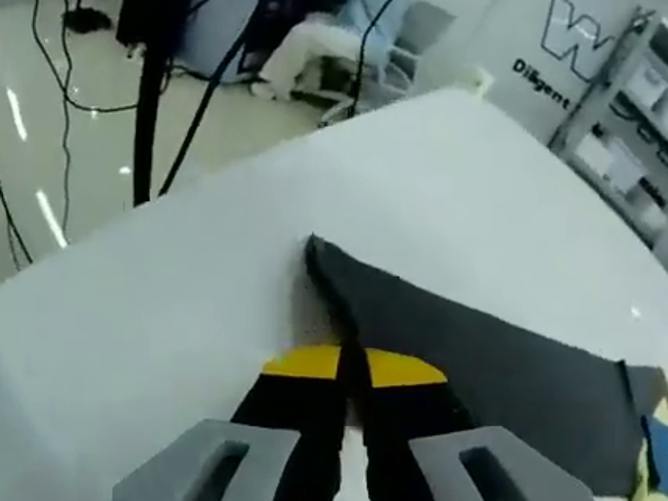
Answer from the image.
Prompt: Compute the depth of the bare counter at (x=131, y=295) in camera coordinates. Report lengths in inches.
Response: 5.1

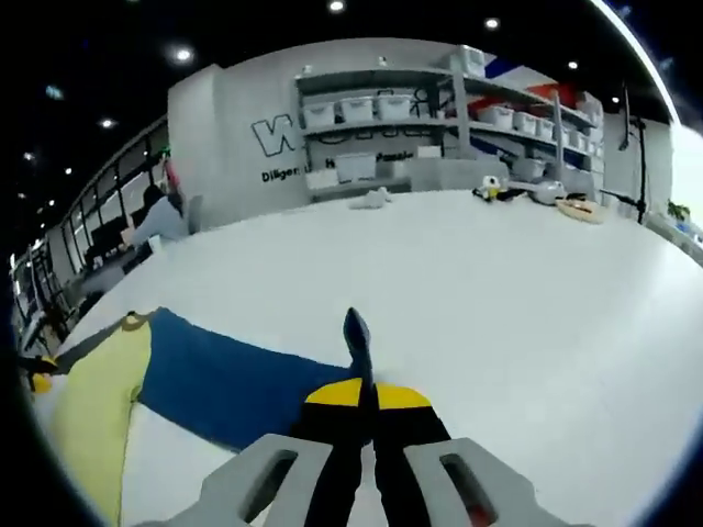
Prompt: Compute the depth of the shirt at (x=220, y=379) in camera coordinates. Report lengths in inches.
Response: 7.3

